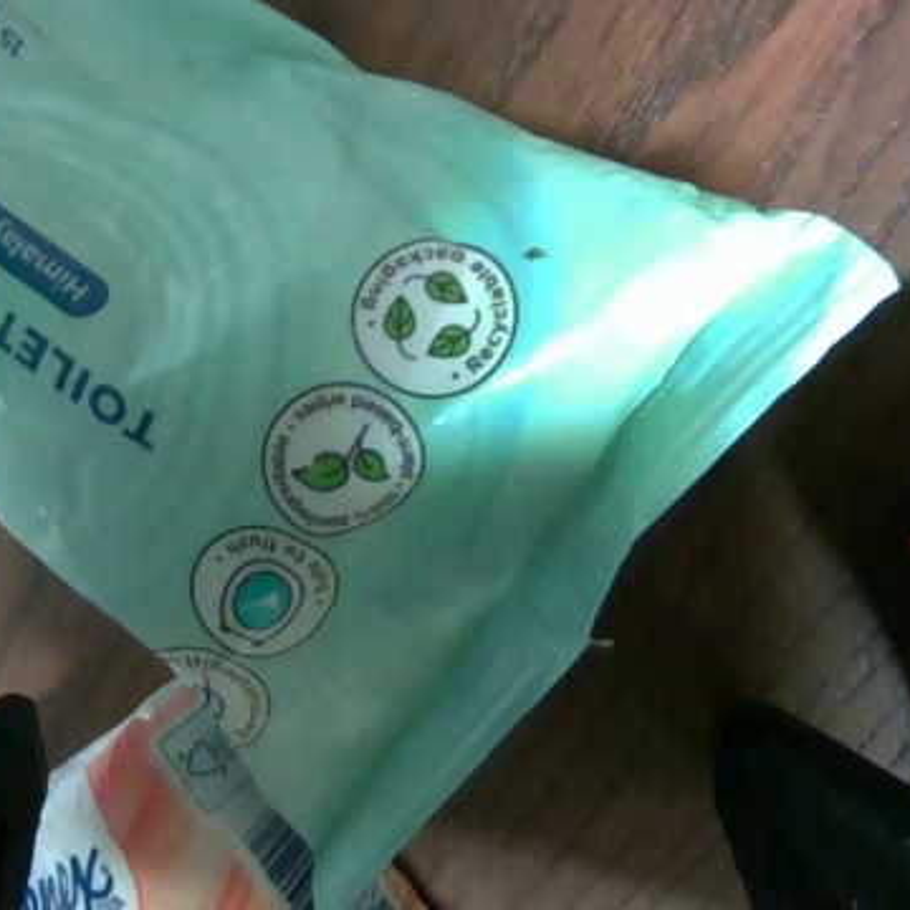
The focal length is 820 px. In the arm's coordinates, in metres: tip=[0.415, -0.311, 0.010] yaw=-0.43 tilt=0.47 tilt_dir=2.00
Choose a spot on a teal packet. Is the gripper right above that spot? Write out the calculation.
Teal packet: at (324, 350)
Going straight down, the gripper lands at: (369, 745)
Offset right in the image: about 0.004 m
Offset up in the image: about 0.046 m
Image right, in the arm's axes = (cos(yaw), sin(yaw)) = (cos(-0.43), sin(-0.43)) = (0.909, -0.417)
Image up, in the arm's axes = (-sin(yaw), cos(yaw)) = (0.417, 0.909)
Move = offset right * image right + offset up * image up = 0.004 * (0.909, -0.417) + 0.046 * (0.417, 0.909) = (0.023, 0.040) m
Goal = tip + move = (0.415, -0.311) + (0.023, 0.040) = (0.438, -0.271) m
Distance to move = sqrt(0.023^2 + 0.040^2) = 0.046 m
Lined up (within 0.02 m)? 0.046 >= 0.02, so no
